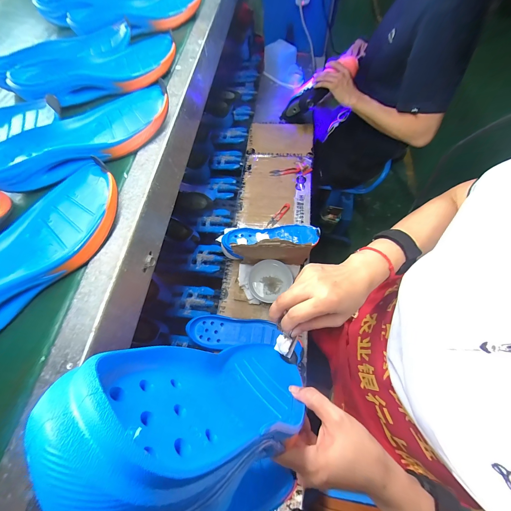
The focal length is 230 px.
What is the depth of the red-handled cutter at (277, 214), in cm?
72.4
